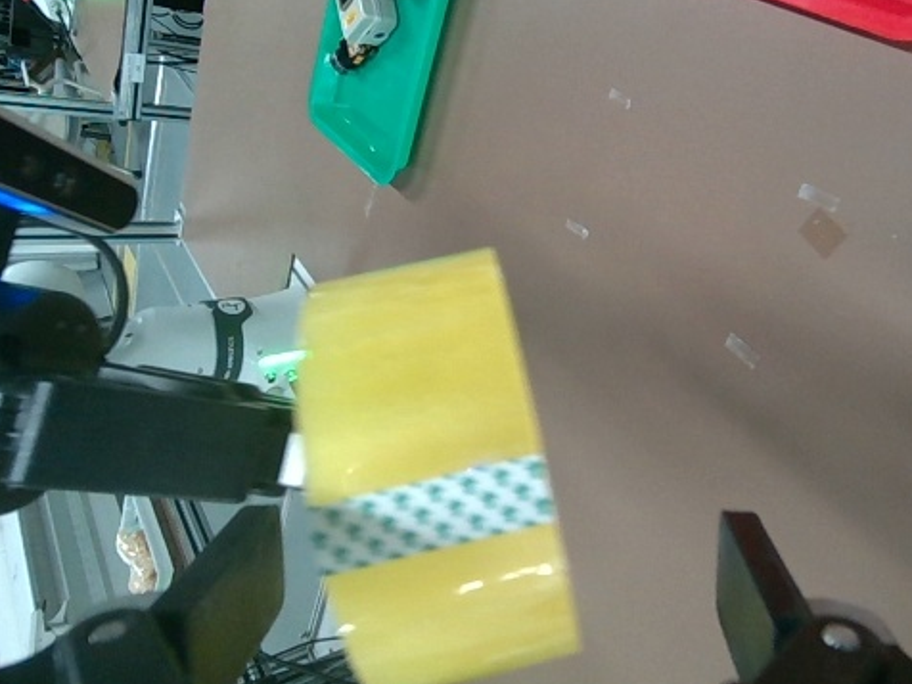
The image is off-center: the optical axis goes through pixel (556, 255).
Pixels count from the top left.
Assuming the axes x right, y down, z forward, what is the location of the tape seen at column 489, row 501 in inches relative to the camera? (-0.8, 2.8, 8.5)
